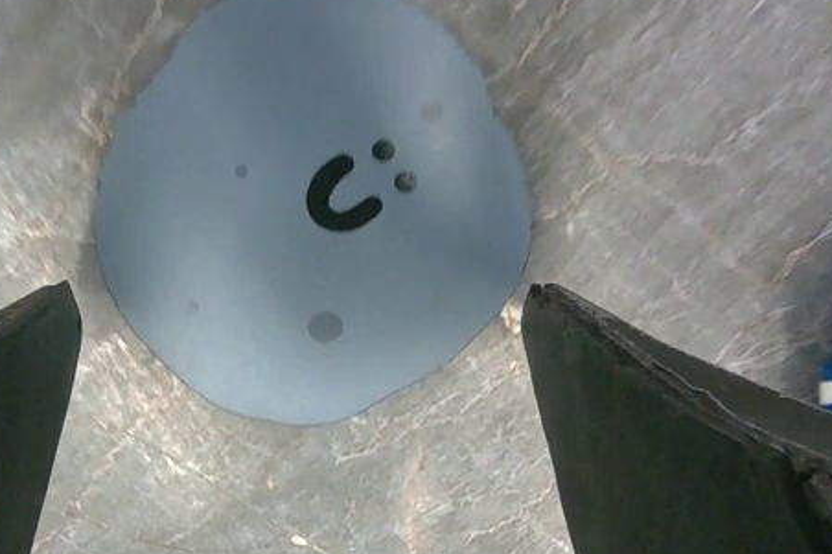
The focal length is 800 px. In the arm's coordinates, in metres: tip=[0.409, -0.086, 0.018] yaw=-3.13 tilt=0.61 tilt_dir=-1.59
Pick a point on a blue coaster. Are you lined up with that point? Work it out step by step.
Blue coaster: at (312, 199)
Where the gripper would land if lowered straight down: (297, 280)
Offset right in the picture ≈ 0.002 m
Offset up in the picture ≈ 0.017 m
Picture right, in the arm's axes = (cos(yaw), sin(yaw)) = (cos(-3.13), sin(-3.13)) = (-1.000, -0.012)
Picture up, in the arm's axes = (-sin(yaw), cos(yaw)) = (0.012, -1.000)
Move = offset right × picture right + offset up × picture up = 0.002 × (-1.000, -0.012) + 0.017 × (0.012, -1.000) = (-0.002, -0.017) m
Goal = tip + move = (0.409, -0.086) + (-0.002, -0.017) = (0.407, -0.103) m
Distance to move = √((-0.002)² + (-0.017)²) = 0.017 m
Lined up (within 0.02 m)? 0.017 < 0.02, so yes
